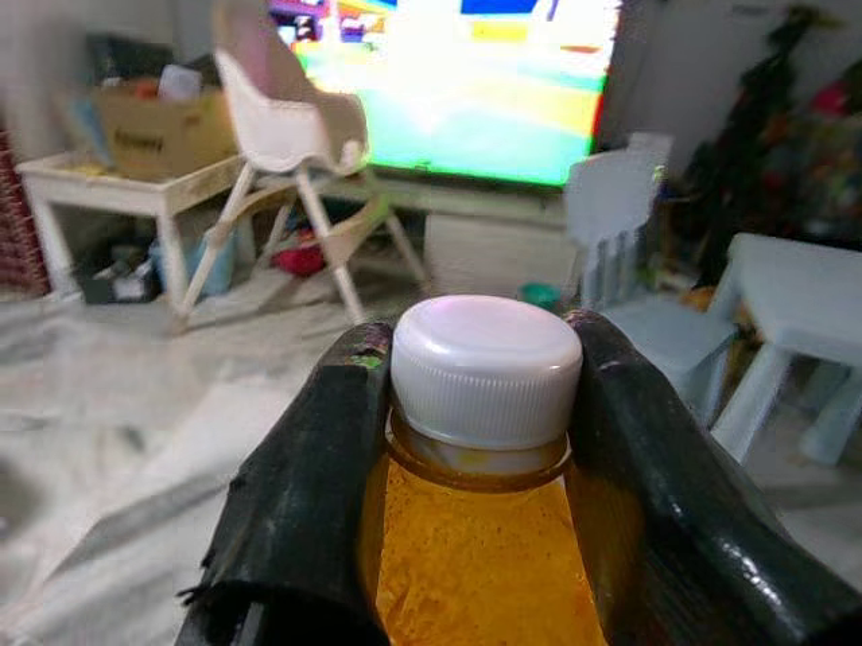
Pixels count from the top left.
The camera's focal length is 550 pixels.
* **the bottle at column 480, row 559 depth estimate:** 8.3 centimeters.
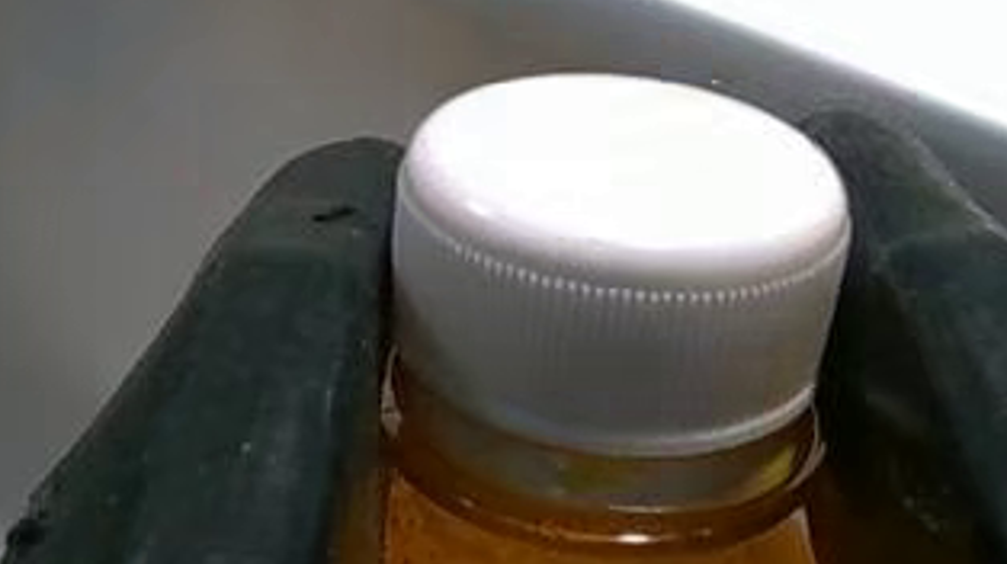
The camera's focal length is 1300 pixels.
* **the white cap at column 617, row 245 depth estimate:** 7.1 centimeters.
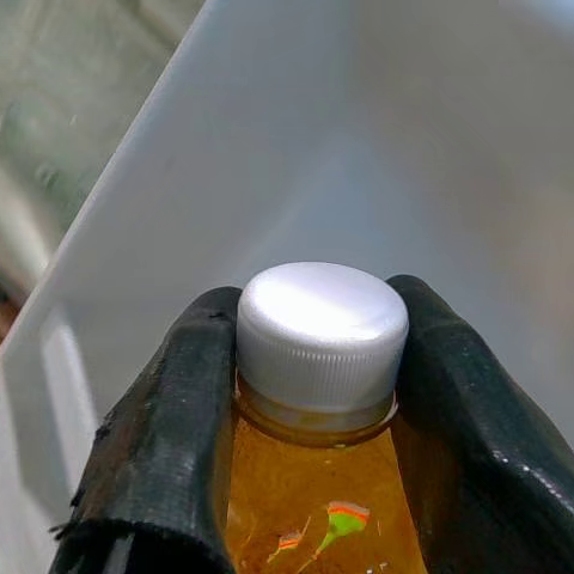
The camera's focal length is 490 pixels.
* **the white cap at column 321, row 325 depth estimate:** 7.1 centimeters.
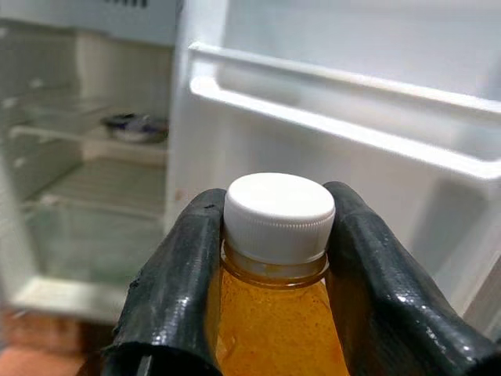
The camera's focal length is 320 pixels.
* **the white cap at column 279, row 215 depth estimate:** 7.1 centimeters.
